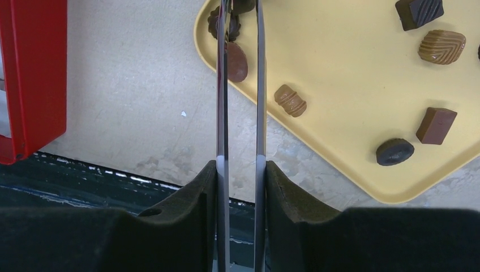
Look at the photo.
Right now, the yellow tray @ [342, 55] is 15 cm from the gripper tips.
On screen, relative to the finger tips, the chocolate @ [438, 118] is higher.
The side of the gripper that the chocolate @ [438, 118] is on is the right.
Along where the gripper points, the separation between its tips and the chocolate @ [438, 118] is 8 cm.
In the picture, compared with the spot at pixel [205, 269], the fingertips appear higher.
